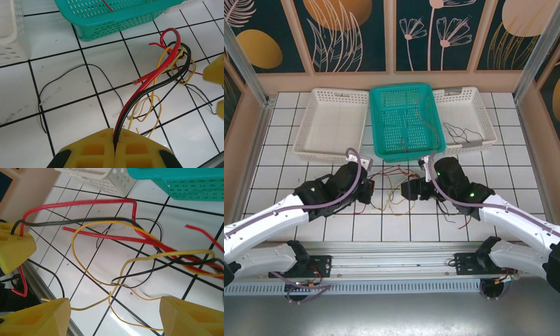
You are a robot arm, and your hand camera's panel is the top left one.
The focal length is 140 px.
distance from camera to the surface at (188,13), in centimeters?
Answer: It's 39 centimeters away.
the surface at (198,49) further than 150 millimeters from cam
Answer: Yes.
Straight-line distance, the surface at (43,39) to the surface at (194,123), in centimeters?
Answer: Looks like 36 centimeters.
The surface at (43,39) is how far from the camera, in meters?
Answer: Roughly 0.27 meters from the viewpoint.
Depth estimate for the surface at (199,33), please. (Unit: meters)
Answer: Roughly 0.37 meters.
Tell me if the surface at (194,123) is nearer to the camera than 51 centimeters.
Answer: Yes.
